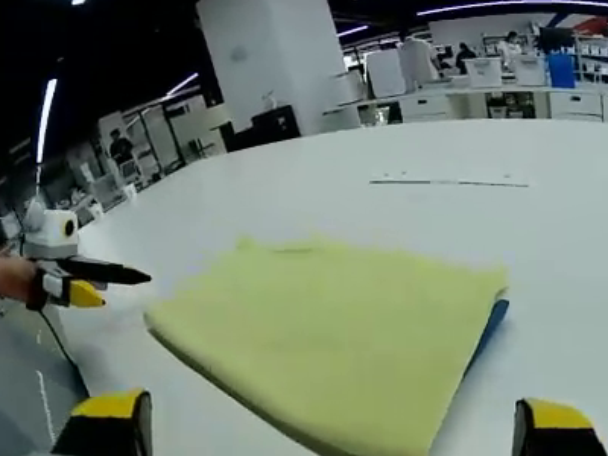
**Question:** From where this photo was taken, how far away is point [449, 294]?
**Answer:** Maybe 0.245 m.

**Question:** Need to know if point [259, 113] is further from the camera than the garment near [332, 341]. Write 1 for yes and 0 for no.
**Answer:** 1

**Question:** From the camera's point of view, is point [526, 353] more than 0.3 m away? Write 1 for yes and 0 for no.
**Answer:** 0

